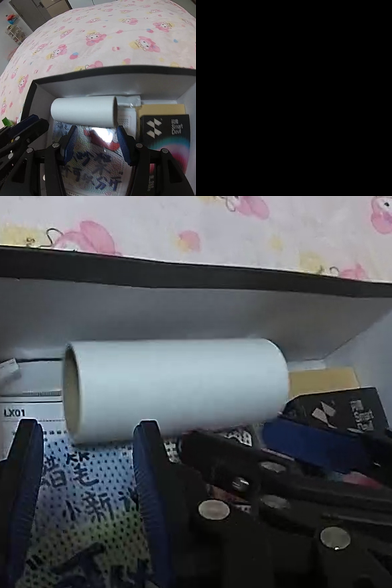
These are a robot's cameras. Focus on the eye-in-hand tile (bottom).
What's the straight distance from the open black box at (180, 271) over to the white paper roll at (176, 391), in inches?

About 1.9 in apart.

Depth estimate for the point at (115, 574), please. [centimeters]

Depth: 16.3 cm.

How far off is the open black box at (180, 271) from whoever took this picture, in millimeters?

The depth is 160 mm.

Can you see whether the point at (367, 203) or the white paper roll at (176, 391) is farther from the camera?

The farther one is the point at (367, 203).

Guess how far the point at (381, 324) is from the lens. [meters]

It's roughly 0.298 m from the lens.

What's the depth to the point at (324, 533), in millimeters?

81 mm or so.

